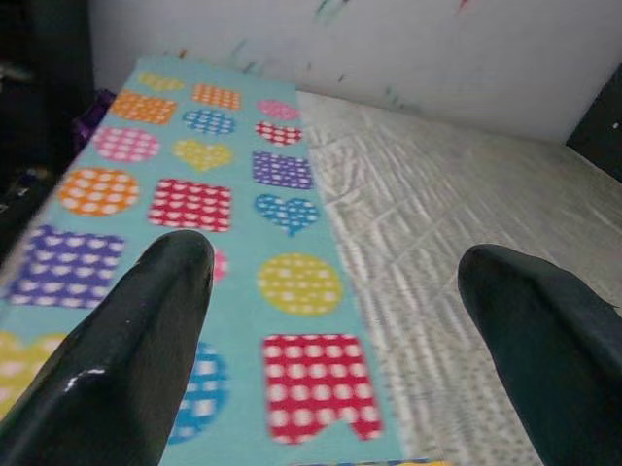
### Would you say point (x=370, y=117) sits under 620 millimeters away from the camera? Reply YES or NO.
NO

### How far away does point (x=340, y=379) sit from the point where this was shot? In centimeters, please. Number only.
48.8

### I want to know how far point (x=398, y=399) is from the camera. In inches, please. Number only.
19.3

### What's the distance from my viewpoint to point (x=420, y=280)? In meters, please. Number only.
0.687

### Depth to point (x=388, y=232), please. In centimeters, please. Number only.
77.9

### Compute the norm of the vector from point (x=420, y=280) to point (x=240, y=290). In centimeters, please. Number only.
31.3

